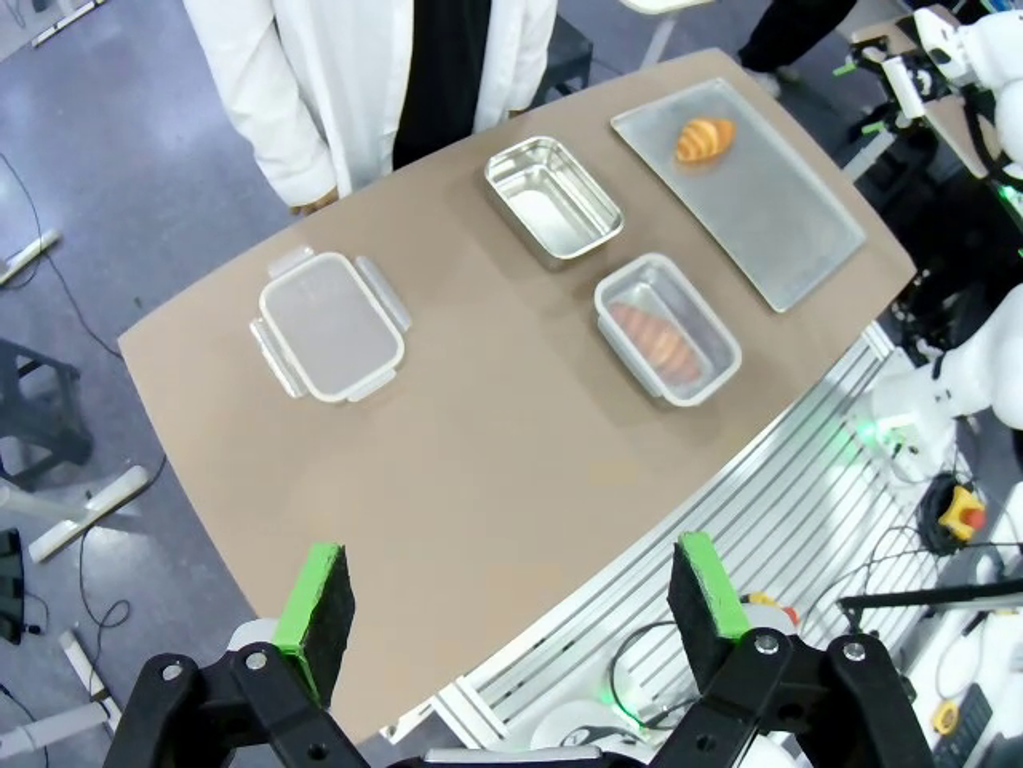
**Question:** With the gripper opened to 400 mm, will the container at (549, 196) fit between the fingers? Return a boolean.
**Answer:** True

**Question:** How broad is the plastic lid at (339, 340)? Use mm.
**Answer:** 134

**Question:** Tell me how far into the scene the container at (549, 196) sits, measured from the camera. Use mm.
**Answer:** 804

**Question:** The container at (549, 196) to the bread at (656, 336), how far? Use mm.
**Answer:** 257

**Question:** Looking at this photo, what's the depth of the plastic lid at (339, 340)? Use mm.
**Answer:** 693

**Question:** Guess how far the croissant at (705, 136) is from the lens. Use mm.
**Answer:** 837

